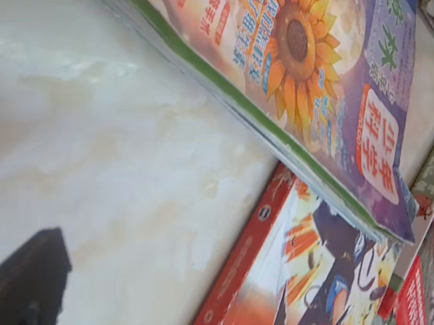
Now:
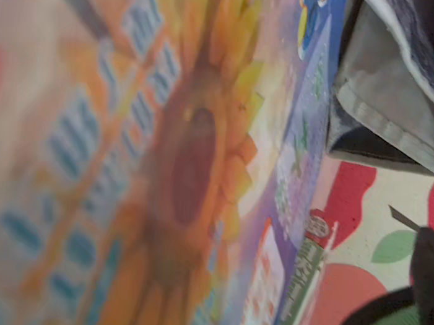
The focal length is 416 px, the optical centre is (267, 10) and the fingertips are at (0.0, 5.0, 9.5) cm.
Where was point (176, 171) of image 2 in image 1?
[287, 40]
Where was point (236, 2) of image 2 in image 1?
out of view
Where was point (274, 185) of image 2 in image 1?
[366, 65]
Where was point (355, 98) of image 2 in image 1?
out of view
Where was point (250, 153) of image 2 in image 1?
[334, 43]
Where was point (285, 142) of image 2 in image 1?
[368, 43]
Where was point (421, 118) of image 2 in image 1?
out of view
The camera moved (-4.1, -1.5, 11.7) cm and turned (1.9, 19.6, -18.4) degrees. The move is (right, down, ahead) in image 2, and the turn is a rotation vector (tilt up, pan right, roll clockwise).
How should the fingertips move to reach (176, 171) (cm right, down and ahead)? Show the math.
Same point in image 1: (287, 40)
Lens distortion: small
Corrected for the turn = (287, 40) rotated by (-1.9, -19.6, 18.4) degrees = (130, 37)
Shift in y = 37 - 171 = -134 px
Pixels from centre = 37 - 10 = 27 px
Depth = (focal length * move down - pixels from centre * move ahead) / shift = (416 * (-1.5) - 27 * 11.7) / (-134) = (-624 - 315.9) / (-134) = -939.9 / (-134) = 7.0 cm
Right of the camera = (x - centre x) * depth / focal length = (176 - 267) * 7.0 / 416 = -1.5 cm
Down from the camera = (y - centre y) * depth / focal length = (171 - 10) * 7.0 / 416 = 2.7 cm
Offset = (right, down, depth) - fingertips = (-1.5, 2.7, 7.0) - (0.0, 5.0, 9.5) = (-1.5, -2.3, -2.5) cm
Would closing now pinch that exact spot? no
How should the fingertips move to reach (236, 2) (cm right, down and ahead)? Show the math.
Same point in image 1: out of view, so can't triangulate
Depth ≈ 9.2 cm
Right of the camera = (x - centre x) * depth / focal length = (236 - 267) * 9.2 / 416 = -0.7 cm
Down from the camera = (y - centre y) * depth / focal length = (2 - 10) * 9.2 / 416 = -0.2 cm
Offset = (right, down, depth) - fingertips = (-0.7, -0.2, 9.2) - (0.0, 5.0, 9.5) = (-0.7, -5.2, -0.3) cm
Would closing now pinch that exact spot? no
